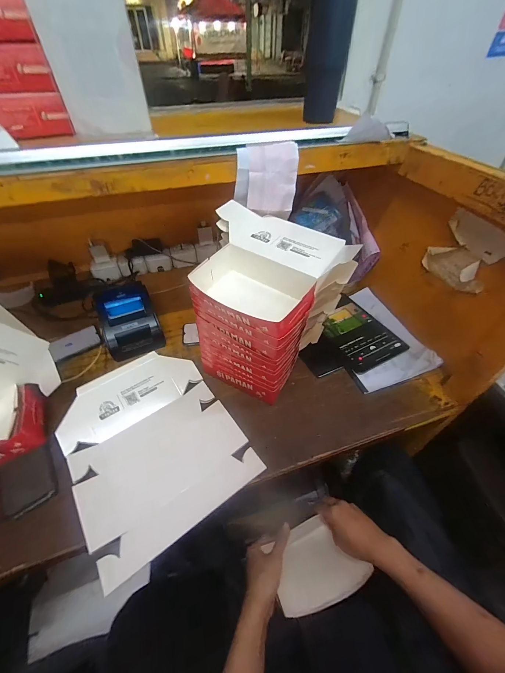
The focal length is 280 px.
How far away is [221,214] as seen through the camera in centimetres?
49.4

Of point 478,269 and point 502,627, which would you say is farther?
point 478,269

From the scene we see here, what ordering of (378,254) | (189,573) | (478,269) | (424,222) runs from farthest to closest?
(189,573) → (378,254) → (424,222) → (478,269)

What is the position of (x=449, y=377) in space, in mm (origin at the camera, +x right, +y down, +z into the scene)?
(424, 88, 597)

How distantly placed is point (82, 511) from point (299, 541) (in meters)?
0.433

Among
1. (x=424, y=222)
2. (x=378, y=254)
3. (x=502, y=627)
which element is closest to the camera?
(x=502, y=627)

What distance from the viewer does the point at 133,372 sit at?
1.994 ft

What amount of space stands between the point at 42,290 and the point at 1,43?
532 mm

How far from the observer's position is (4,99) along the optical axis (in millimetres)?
495

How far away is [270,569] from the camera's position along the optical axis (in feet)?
1.653

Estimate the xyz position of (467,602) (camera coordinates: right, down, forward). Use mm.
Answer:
(301, 372, 388)

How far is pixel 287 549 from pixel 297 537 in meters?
0.037

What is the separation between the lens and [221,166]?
0.470 m

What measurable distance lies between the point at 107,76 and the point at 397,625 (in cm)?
104.5

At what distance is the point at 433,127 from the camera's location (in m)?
1.288

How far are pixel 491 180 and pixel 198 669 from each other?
1.349 m

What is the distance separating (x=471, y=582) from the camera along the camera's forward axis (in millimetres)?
458

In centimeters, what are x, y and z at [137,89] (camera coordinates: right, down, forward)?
(-21.8, -47.0, 52.7)

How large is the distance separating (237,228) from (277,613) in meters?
0.677

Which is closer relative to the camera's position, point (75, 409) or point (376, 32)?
point (75, 409)

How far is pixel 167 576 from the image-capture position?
0.881 metres

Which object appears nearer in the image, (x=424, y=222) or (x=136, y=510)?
(x=136, y=510)

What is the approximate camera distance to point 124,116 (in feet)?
1.796
